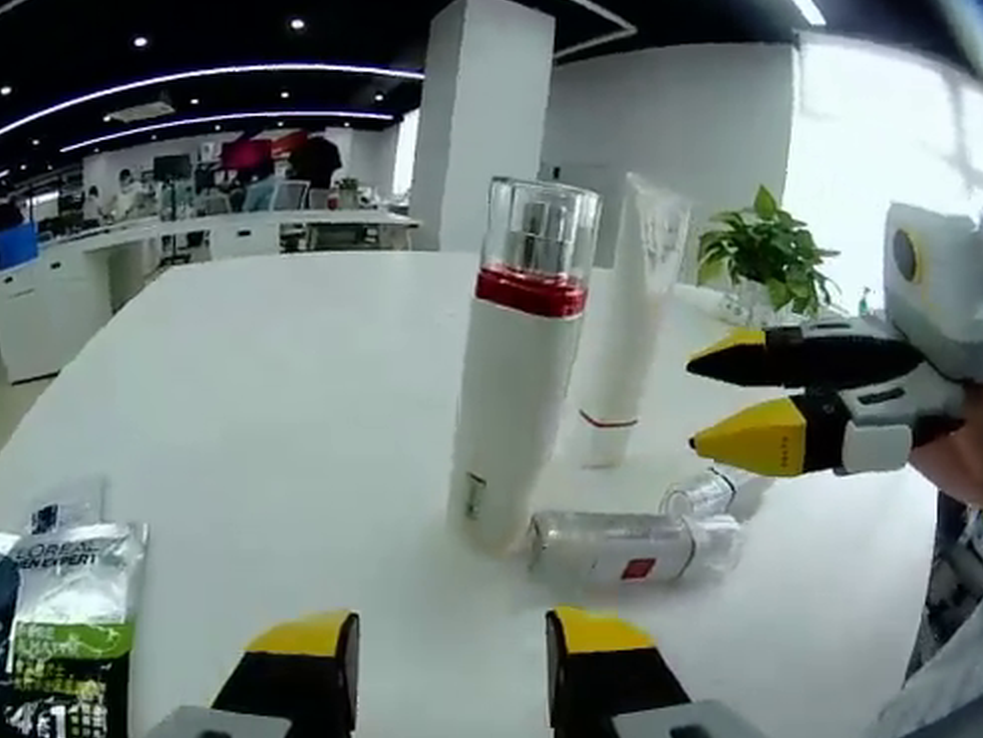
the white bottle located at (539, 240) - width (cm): 4
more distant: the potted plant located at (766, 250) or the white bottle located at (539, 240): potted plant
